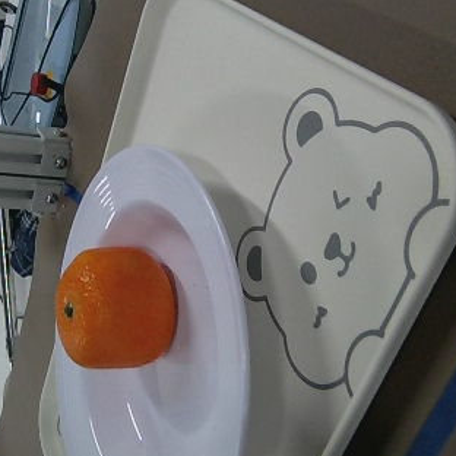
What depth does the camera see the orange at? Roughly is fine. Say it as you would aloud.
Fourteen inches.
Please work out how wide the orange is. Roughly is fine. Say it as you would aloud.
Three inches.
